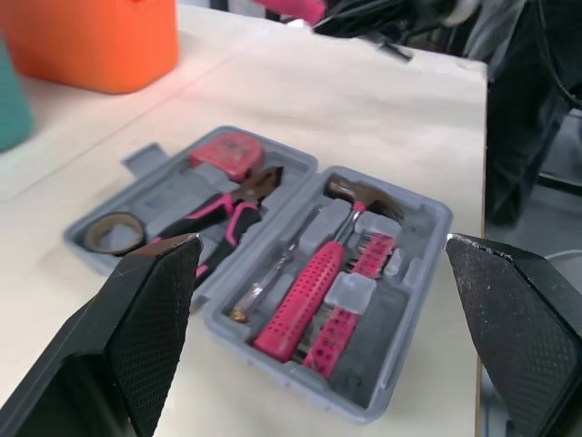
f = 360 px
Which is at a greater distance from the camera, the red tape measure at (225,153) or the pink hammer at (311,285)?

the red tape measure

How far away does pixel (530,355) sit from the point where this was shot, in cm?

6.5 cm

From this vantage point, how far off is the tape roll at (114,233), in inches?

10.4 in

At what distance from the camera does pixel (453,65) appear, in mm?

649 mm

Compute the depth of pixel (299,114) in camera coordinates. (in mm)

442 mm

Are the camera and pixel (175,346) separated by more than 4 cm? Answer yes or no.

yes

